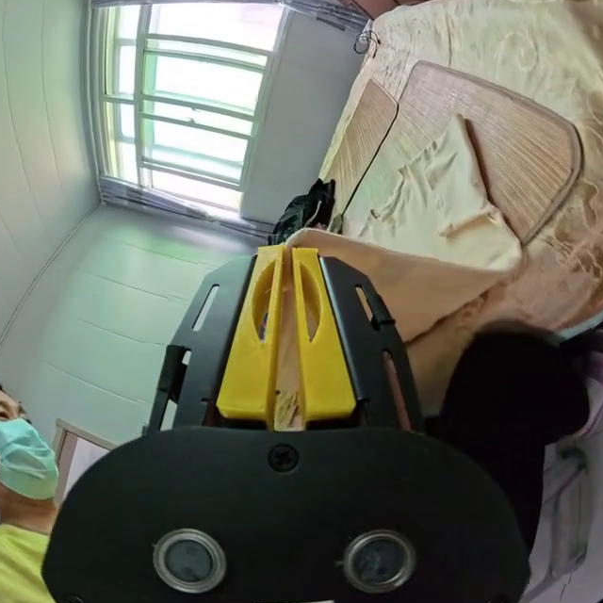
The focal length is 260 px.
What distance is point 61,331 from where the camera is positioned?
2278 mm

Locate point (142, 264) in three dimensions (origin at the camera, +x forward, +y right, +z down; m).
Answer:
(3.080, -2.114, -0.434)

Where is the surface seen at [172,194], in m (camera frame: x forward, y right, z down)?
(3.335, -1.896, -1.520)

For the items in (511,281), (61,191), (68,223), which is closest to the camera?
(511,281)

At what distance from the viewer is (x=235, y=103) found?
2364 mm

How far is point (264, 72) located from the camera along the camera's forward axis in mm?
2029

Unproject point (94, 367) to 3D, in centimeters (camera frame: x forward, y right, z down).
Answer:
(229.4, -221.2, 81.9)

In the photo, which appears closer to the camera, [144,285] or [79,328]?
[79,328]

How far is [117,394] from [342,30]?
431.9 centimetres

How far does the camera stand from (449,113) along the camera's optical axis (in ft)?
1.712

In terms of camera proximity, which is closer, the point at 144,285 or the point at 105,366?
the point at 105,366

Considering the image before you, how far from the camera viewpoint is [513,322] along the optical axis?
1.212 feet

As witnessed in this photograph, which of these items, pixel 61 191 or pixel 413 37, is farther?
pixel 61 191

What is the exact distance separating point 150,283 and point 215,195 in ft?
5.018

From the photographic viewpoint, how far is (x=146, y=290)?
9.657 ft

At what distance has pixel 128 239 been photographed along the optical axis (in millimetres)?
3165

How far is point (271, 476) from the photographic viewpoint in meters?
0.048

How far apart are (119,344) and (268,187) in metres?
2.646

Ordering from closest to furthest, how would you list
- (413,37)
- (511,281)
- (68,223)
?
(511,281), (413,37), (68,223)

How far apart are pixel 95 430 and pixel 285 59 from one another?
13.927 feet

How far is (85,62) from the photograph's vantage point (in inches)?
59.83

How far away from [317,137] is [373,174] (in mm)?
2008

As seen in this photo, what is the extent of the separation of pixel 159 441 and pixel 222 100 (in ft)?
11.043
